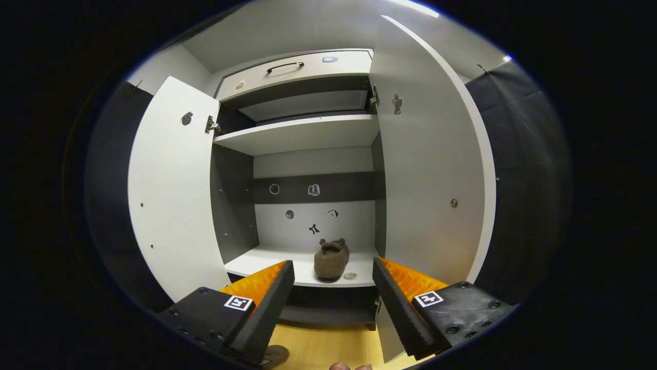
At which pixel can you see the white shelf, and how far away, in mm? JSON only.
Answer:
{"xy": [303, 266], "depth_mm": 453}

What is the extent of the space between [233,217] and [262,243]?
0.226 metres

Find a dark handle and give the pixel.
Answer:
(285,66)

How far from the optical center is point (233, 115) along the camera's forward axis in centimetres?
46.1

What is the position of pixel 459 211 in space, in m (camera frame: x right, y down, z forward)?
(0.103, 0.020, 0.100)

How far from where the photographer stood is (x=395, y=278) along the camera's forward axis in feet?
0.313

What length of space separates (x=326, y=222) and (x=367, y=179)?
0.800 feet

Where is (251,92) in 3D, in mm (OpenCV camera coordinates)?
(-229, -324, 365)

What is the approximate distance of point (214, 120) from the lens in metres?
0.364

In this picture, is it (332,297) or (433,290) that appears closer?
(433,290)

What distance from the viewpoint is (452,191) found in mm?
109

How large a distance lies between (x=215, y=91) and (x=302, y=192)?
556mm

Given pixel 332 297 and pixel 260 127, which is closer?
pixel 260 127

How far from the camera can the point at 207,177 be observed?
0.363 metres

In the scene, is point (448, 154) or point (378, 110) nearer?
point (448, 154)

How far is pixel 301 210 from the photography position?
2.087 ft

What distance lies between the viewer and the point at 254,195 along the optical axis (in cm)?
65.3

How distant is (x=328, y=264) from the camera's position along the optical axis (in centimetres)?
35.4

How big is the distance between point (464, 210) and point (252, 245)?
2.282 ft
